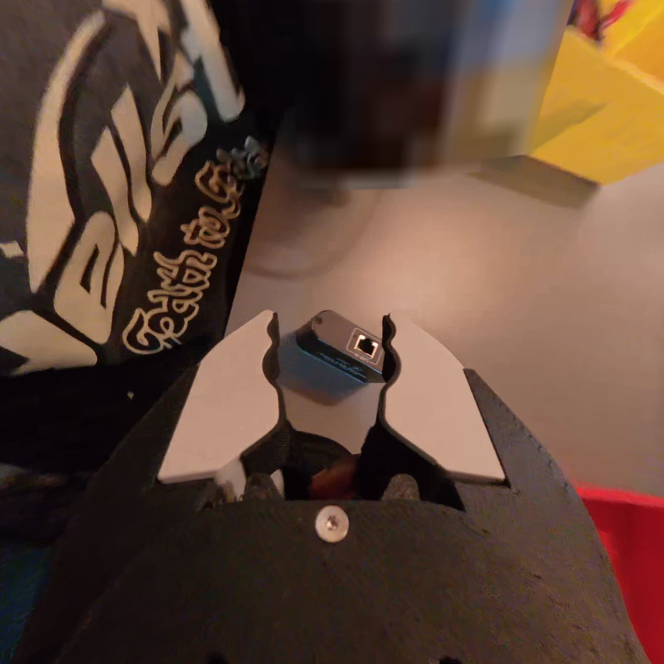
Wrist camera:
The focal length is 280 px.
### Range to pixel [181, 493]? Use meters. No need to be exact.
around 0.06 meters

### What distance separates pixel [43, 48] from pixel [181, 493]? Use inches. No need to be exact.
around 7 inches

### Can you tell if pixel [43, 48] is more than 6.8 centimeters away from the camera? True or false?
true

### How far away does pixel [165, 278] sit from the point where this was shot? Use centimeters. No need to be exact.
around 19 centimeters

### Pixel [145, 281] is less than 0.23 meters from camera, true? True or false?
true

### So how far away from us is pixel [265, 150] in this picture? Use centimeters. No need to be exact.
around 23 centimeters

